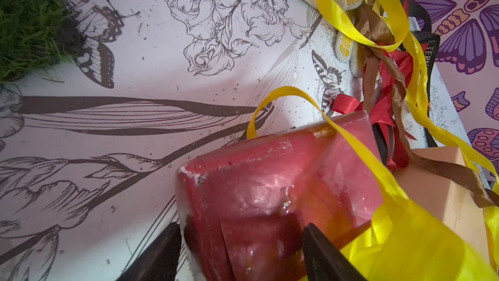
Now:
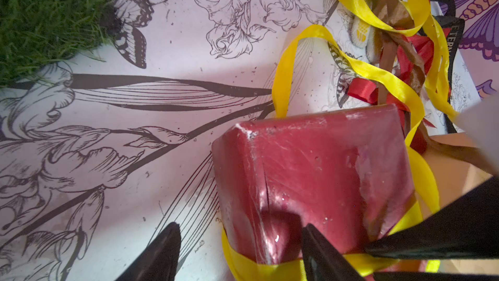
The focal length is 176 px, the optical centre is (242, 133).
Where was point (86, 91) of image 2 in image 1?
[39, 116]
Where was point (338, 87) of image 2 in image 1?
[323, 103]
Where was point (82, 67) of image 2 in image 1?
[34, 89]
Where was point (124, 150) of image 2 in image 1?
[85, 183]
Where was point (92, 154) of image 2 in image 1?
[44, 190]
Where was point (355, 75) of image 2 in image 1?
[339, 90]
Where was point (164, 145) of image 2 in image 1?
[134, 174]
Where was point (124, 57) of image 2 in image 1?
[88, 76]
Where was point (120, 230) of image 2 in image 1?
[77, 278]
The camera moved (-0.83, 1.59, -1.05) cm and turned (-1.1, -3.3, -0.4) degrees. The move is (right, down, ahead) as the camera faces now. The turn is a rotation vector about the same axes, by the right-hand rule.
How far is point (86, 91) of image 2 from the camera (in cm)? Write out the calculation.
In image 1: (39, 116)
Lens distortion: small
Corrected for the turn = (39, 116) rotated by (1.1, 3.3, 0.4) degrees = (61, 112)
Parallax in x = 61 − 86 = -25 px
Pixels from centre = 61 − 242 = -181 px
Depth = (focal length × move right − pixels from centre × move ahead) / parallax = (176 × (-0.83) − (-181) × (-1.05)) / (-25) = (-146.08 − 190.05) / (-25) = -336.13 / (-25) = 13.4 cm
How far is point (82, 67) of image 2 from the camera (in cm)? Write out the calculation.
In image 1: (34, 89)
Lens distortion: small
Corrected for the turn = (34, 89) rotated by (1.1, 3.3, 0.4) degrees = (56, 87)
Parallax in x = 56 − 82 = -26 px
Pixels from centre = 56 − 242 = -186 px
Depth = (focal length × move right − pixels from centre × move ahead) / parallax = (176 × (-0.83) − (-186) × (-1.05)) / (-26) = (-146.08 − 195.3) / (-26) = -341.38 / (-26) = 13.1 cm
